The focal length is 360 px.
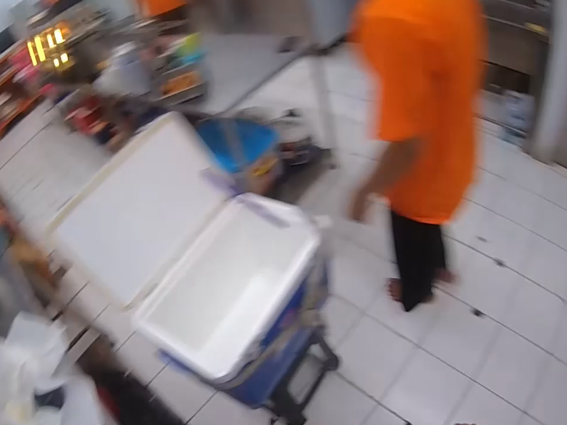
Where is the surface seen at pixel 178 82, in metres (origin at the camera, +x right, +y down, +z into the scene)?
(-0.454, -0.600, 1.514)

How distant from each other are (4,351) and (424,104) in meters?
1.168

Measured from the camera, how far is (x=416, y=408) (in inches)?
46.60

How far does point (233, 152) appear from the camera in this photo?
1.574m

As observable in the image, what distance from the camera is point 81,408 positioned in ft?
2.101

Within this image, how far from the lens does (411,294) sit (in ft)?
4.411

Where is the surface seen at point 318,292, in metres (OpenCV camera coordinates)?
(0.092, 0.203, 0.907)

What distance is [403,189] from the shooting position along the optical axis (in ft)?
2.957

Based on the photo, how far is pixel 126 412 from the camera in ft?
4.048

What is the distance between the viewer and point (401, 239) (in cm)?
113.8

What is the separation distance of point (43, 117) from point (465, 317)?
187.48 inches

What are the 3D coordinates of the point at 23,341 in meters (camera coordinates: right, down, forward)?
(-0.700, 0.339, 0.748)

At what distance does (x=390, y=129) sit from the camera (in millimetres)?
683

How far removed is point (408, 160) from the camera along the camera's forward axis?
769 millimetres
